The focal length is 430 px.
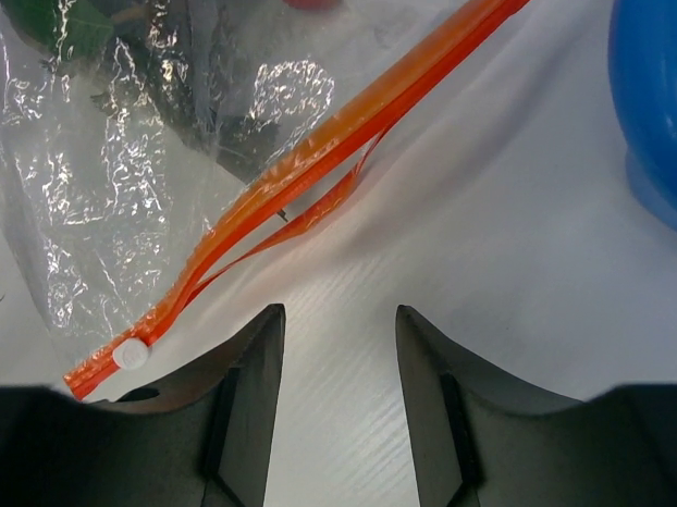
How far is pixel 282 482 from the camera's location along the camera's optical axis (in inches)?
8.52

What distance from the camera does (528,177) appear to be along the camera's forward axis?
0.185m

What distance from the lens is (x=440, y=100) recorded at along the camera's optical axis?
7.79 inches

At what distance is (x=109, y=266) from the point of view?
9.75 inches

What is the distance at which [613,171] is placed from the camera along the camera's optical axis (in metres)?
0.175

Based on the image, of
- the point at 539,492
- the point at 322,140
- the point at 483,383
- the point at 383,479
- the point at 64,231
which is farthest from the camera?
the point at 64,231

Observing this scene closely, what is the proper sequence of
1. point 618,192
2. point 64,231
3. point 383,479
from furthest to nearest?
point 64,231 → point 383,479 → point 618,192

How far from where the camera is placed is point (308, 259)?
21.5 cm

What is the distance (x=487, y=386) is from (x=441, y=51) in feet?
0.319

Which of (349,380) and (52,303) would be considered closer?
(349,380)

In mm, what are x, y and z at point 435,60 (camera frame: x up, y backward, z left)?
(57, -126, -29)

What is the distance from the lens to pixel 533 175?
185 millimetres

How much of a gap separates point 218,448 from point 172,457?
19 millimetres

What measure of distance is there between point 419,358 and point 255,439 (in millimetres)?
44

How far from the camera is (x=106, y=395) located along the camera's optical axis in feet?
0.829

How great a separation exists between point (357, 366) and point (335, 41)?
161 mm

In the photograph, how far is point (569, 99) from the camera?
18.1 centimetres

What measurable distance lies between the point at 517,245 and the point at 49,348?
0.918 feet

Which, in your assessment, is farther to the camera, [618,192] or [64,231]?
[64,231]

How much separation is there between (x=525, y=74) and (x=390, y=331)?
130 millimetres

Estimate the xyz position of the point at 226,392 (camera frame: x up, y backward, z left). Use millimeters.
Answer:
(-26, -79, 21)

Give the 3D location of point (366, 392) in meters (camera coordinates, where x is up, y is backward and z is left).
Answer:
(-0.067, -0.204, -0.013)

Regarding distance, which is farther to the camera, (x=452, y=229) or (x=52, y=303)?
(x=52, y=303)
